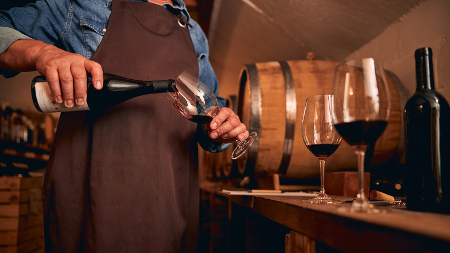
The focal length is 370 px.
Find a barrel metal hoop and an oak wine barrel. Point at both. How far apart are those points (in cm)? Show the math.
Barrel metal hoop: at (288, 116), depth ≈ 195.8 cm
Oak wine barrel: at (285, 115), depth ≈ 196.6 cm
Offset in the image plane ≈ 1.5 cm
Depth offset = 196.6 - 195.8 = 0.8 cm
Distance = √(offset in the image plane² + depth offset²) = √(1.5² + 0.8²) = 1.7 cm
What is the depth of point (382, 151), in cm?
193.7
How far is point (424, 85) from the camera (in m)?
1.010
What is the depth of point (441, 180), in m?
0.959
